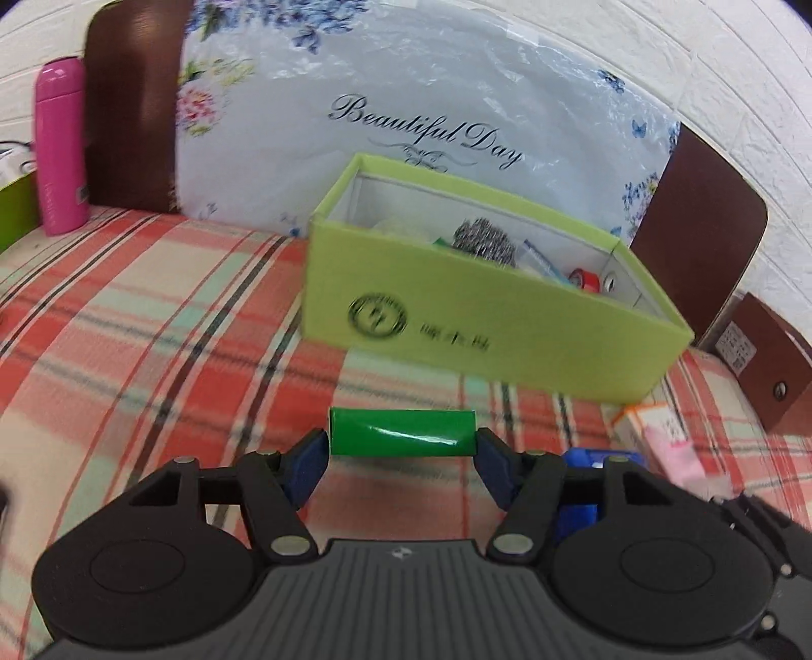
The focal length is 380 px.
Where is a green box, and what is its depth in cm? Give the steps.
Pixel: (401, 433)
Edge pixels: (401, 457), (402, 409)
Size in the image = √((402 − 401)² + (457 − 409)²) = 48 px
Actual size ≈ 1.9 cm
Depth = focal length × actual size / size in the image = 380 × 1.9 / 48 = 15.0 cm
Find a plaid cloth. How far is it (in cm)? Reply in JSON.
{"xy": [153, 325], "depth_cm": 21.7}
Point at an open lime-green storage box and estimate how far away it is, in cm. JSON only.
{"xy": [482, 325], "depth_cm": 22.7}
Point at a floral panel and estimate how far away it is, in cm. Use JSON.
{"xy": [406, 102], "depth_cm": 27.4}
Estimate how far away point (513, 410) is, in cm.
24.6
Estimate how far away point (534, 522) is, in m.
0.067
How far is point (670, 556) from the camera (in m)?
0.047
